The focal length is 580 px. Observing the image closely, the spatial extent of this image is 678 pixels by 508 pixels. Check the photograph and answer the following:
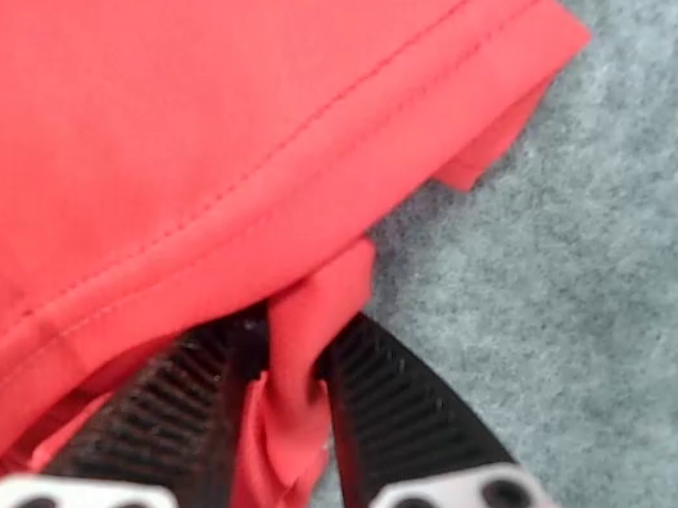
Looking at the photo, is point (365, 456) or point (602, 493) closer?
point (365, 456)

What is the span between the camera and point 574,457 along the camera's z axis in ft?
0.47

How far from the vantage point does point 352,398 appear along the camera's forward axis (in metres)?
0.10

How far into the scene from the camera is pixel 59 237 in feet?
0.36

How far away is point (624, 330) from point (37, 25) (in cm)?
13.3

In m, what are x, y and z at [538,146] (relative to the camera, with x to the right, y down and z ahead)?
(0.040, -0.021, 0.116)

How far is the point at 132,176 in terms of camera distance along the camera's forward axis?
0.344 ft

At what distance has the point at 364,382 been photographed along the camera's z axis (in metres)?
0.10

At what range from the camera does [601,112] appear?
0.373 feet

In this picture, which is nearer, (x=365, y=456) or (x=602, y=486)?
(x=365, y=456)

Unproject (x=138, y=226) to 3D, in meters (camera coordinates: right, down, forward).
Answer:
(-0.037, -0.005, 0.107)

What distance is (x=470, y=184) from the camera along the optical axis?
0.12 m

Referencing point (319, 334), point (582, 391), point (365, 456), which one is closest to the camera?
point (365, 456)

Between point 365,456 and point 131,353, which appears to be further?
point 131,353

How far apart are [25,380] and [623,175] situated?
12.6 centimetres

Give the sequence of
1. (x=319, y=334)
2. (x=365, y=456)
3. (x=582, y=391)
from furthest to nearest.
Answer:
1. (x=582, y=391)
2. (x=319, y=334)
3. (x=365, y=456)

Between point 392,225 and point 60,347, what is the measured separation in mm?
70

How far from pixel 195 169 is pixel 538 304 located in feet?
0.26

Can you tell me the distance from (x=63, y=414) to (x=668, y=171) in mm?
135

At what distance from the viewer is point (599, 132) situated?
11.5 cm

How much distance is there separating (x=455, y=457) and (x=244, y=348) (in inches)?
1.85

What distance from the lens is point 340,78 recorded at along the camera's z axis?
0.10 meters

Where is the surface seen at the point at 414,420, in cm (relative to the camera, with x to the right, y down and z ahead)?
(1.1, 2.5, 9.1)
